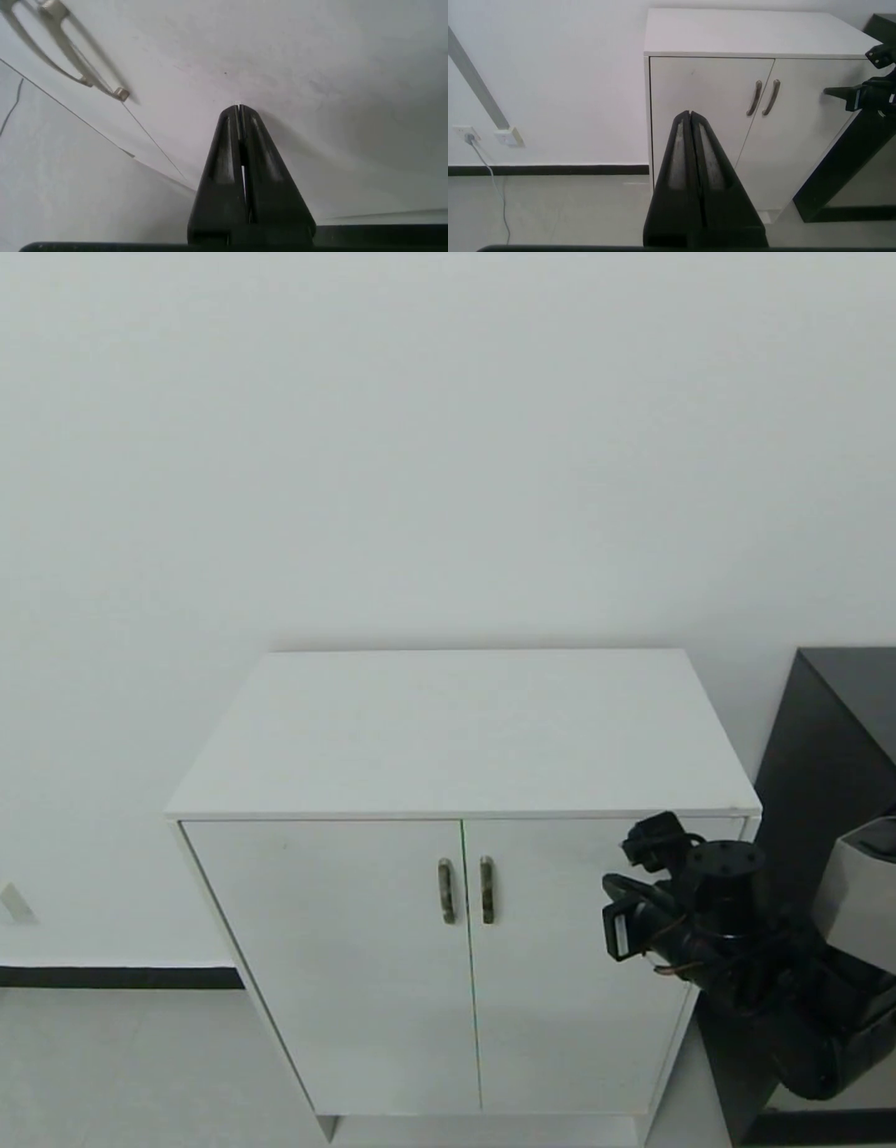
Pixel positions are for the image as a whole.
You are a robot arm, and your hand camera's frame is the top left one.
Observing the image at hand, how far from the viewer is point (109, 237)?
0.716 meters
